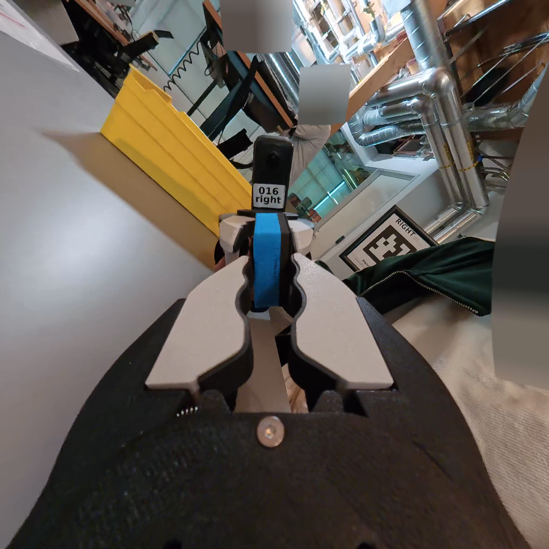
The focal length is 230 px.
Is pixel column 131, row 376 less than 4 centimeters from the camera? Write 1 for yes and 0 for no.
0

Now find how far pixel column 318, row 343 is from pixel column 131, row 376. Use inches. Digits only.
2.2

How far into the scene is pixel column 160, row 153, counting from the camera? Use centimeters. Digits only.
35.9

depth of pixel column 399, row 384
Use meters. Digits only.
0.063

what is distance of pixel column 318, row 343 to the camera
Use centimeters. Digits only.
7.4

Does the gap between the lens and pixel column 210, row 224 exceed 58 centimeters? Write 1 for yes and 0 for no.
0

